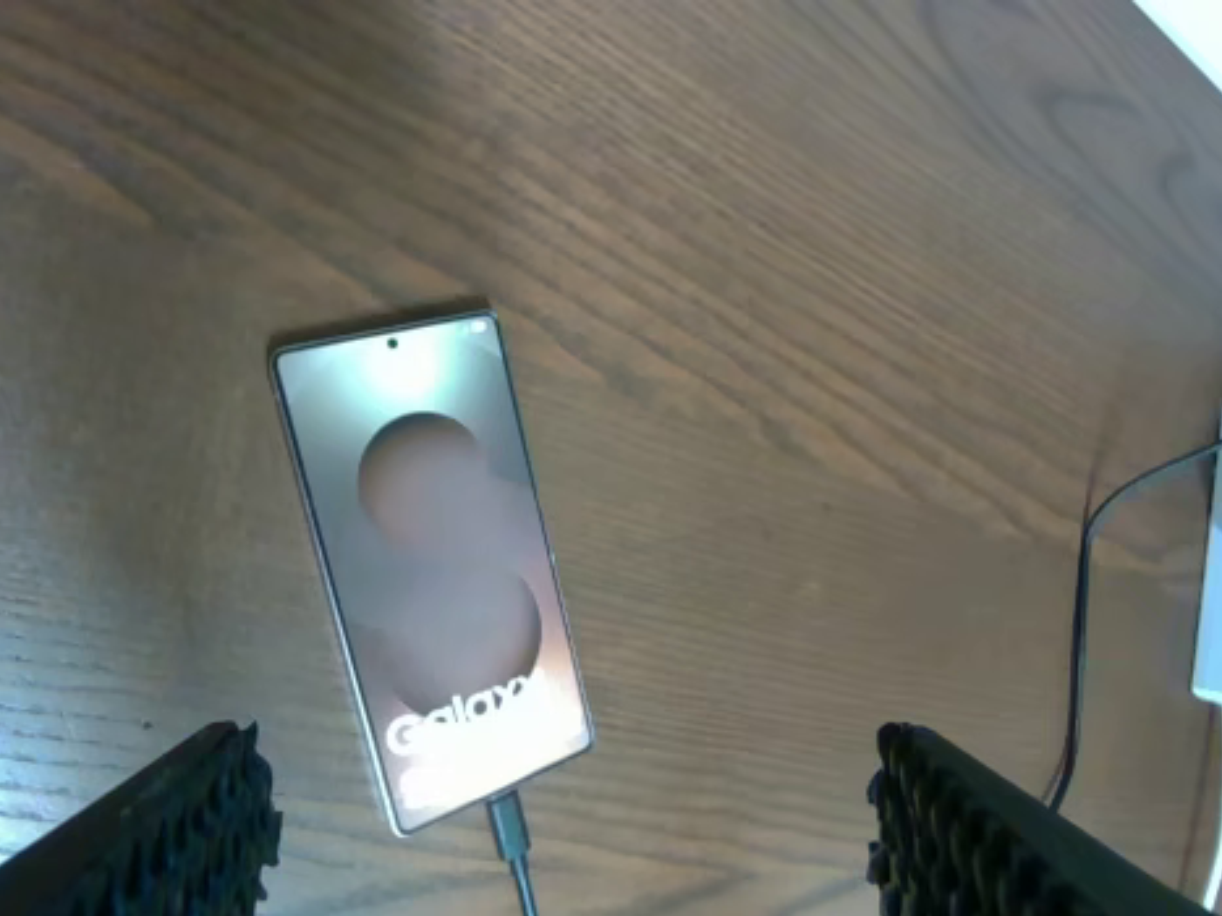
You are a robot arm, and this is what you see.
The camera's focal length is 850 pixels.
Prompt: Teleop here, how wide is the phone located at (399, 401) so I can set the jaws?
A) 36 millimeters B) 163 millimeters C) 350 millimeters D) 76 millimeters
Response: D

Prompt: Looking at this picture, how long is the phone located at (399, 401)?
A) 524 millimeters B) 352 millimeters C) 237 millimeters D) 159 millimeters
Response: D

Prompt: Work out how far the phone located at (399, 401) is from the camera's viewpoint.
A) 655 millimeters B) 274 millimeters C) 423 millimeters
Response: B

